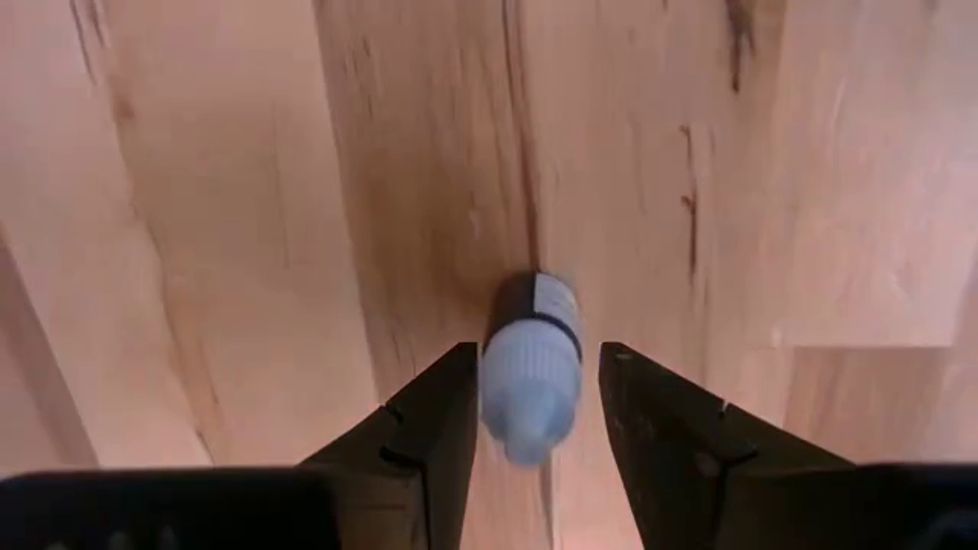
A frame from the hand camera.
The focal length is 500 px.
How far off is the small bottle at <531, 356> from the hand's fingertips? About 18 mm
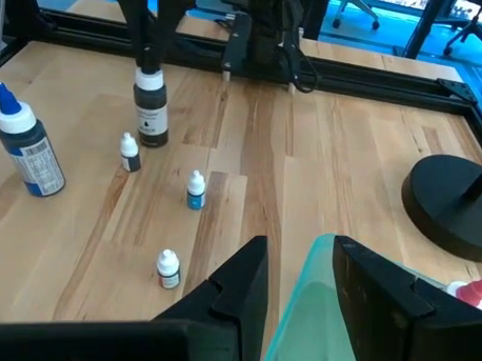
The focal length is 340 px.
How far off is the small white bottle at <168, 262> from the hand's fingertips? About 202 mm
